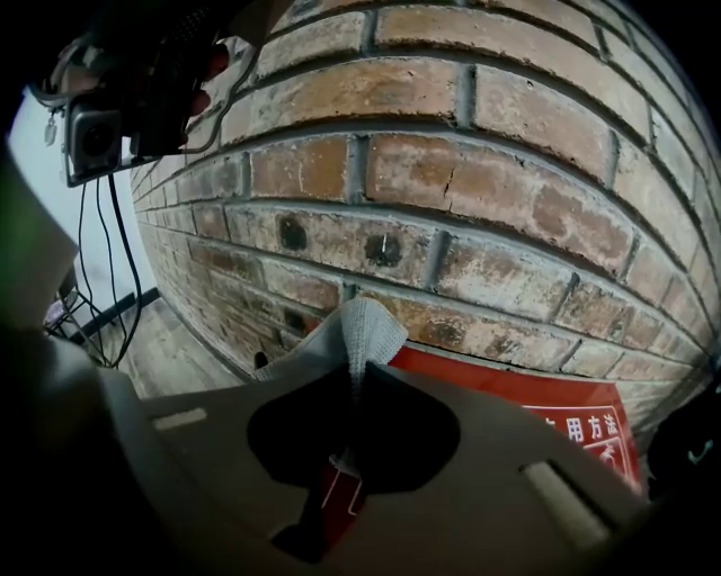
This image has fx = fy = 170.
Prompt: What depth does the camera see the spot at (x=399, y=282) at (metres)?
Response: Depth: 0.137 m.

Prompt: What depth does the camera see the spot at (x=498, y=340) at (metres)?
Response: Depth: 0.125 m.

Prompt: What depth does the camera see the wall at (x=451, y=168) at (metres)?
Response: Depth: 0.087 m.

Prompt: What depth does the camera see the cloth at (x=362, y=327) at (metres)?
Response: Depth: 0.101 m.

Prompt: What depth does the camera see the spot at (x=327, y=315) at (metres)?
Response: Depth: 0.187 m.

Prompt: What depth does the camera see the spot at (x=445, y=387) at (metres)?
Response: Depth: 0.065 m.

